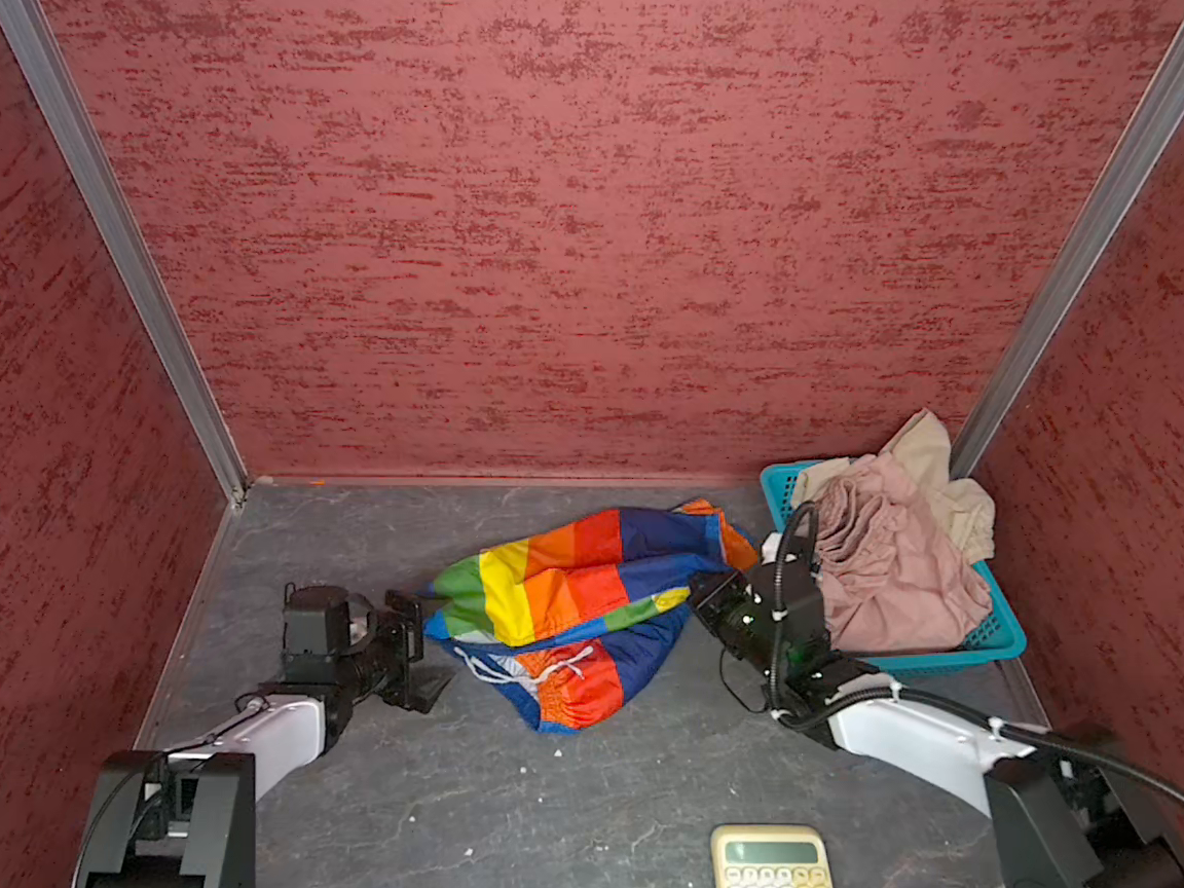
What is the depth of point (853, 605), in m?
1.011
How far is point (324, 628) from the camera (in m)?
0.727
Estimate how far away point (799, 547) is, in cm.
81.5
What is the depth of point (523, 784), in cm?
91.1
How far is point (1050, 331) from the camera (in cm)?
103.8
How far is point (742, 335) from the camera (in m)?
1.061
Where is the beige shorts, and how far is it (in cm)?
(923, 448), 113.2 cm
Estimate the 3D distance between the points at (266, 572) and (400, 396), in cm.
33.7
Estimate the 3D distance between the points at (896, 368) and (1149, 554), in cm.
42.0
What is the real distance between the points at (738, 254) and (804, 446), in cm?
37.9
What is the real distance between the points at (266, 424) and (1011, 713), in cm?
118.7
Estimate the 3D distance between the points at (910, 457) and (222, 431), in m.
1.075
